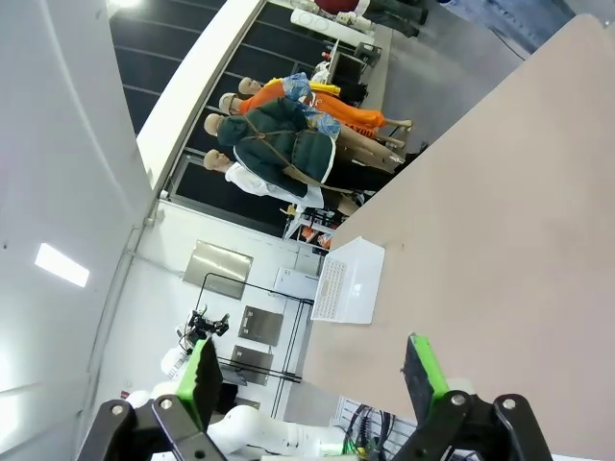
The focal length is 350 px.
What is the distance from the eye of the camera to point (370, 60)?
498.3 cm

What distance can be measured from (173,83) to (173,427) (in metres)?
4.91

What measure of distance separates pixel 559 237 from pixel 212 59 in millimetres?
5104

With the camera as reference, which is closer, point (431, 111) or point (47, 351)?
point (47, 351)

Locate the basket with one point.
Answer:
(349, 280)

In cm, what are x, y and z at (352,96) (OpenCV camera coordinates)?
(63.2, -215.3, 484.4)

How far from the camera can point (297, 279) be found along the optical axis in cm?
404.3

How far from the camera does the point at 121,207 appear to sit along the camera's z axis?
3013 millimetres

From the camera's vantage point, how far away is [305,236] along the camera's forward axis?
3.66 meters

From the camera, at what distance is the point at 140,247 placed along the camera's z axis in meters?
3.80

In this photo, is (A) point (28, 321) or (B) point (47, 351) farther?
(B) point (47, 351)

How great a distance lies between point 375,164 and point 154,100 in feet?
9.98

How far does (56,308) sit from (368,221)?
2454mm

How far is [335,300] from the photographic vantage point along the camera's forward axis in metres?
1.02

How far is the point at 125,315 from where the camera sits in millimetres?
3533

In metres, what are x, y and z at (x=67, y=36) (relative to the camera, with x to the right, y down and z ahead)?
(-1.287, -1.091, 1.295)

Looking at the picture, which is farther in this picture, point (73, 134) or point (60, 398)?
point (60, 398)

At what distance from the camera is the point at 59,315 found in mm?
2186
